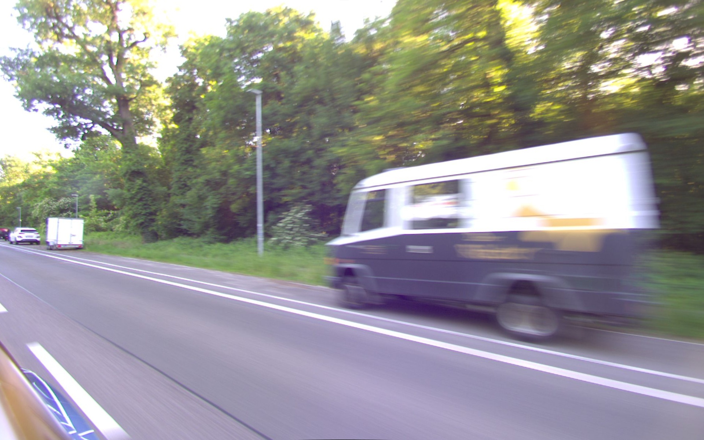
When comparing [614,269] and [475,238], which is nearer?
[614,269]

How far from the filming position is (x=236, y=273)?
13416 millimetres

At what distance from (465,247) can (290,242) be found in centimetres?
1437

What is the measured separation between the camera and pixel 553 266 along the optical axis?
4.80m

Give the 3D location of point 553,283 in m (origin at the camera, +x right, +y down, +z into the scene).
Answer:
(2.98, 0.91, 5.28)

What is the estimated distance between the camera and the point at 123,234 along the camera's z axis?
3707 cm

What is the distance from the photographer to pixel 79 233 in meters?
26.5

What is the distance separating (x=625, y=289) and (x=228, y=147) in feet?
77.0

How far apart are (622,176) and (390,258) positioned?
3473 mm

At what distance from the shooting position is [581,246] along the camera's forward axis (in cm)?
462

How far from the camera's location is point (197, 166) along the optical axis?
96.3ft

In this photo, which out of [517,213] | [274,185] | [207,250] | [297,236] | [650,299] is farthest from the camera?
[207,250]

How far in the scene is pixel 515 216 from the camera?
17.0 feet

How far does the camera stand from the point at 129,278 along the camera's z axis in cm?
1133

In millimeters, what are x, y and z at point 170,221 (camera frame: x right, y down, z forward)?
(-15031, 202, 31262)

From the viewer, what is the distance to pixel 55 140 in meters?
28.6

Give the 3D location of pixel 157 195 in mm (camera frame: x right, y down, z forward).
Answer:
(-16340, -1937, 31628)

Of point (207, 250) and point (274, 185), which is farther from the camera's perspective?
point (207, 250)

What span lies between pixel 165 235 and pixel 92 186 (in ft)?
79.3

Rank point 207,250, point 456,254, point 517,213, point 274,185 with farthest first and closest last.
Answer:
point 207,250 > point 274,185 > point 456,254 > point 517,213

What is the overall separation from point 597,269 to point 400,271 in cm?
281

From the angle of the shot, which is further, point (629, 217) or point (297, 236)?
point (297, 236)

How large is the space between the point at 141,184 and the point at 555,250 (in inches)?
1296
